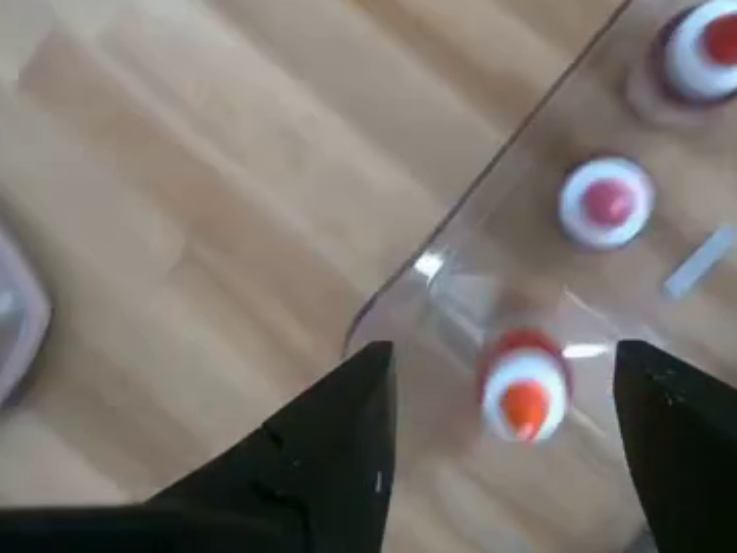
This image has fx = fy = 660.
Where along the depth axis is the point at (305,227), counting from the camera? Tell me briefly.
Maybe 32.5 cm.
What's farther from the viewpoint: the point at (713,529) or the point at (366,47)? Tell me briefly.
I'd go with the point at (366,47).
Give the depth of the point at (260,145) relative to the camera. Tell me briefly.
About 32.5 cm from the camera.
